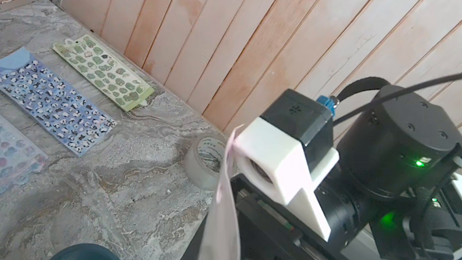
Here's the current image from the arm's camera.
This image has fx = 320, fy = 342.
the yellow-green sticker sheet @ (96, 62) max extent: 195 millimetres
